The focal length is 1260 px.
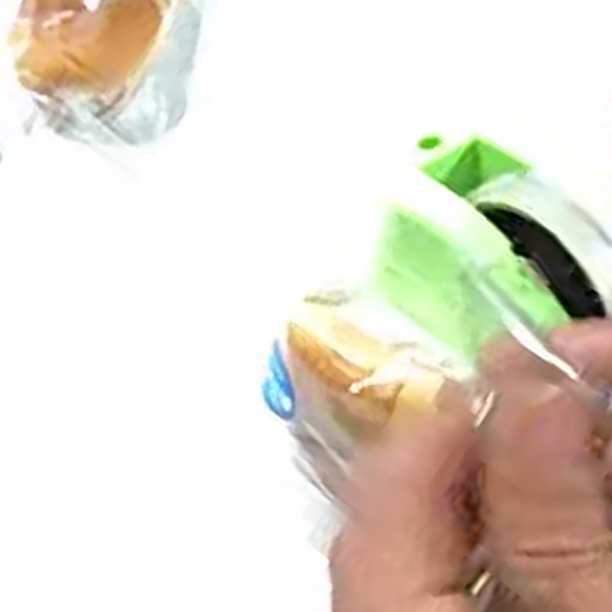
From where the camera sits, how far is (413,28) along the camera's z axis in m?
0.688

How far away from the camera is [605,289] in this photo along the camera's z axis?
0.423 meters

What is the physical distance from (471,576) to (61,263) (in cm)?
40.8

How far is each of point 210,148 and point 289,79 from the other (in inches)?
2.63

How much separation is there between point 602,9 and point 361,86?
149 millimetres

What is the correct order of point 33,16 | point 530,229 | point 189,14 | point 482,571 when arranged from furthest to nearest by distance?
point 189,14, point 33,16, point 530,229, point 482,571

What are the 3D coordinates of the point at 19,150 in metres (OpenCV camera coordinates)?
(-0.140, -0.076, 0.612)

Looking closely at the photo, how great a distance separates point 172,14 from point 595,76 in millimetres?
223

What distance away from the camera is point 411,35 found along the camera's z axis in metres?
0.682

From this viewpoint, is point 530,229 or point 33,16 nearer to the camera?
point 530,229

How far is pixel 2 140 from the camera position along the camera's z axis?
608mm

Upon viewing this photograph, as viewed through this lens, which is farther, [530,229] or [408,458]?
[530,229]

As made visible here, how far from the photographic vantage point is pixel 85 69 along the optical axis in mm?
609

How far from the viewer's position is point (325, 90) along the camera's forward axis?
65.7cm

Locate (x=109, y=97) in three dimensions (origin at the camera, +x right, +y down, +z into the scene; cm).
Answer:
(-9.7, -10.3, 61.6)

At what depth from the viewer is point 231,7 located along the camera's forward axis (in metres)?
0.692

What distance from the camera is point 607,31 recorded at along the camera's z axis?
0.684 metres

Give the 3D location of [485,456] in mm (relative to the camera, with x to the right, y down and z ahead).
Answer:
(31, 26, 226)

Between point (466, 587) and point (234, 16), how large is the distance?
51.8 cm

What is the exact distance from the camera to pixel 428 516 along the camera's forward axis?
222mm

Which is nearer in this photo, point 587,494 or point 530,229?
point 587,494

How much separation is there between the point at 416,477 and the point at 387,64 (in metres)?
0.472

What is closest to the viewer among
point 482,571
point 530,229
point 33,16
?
point 482,571
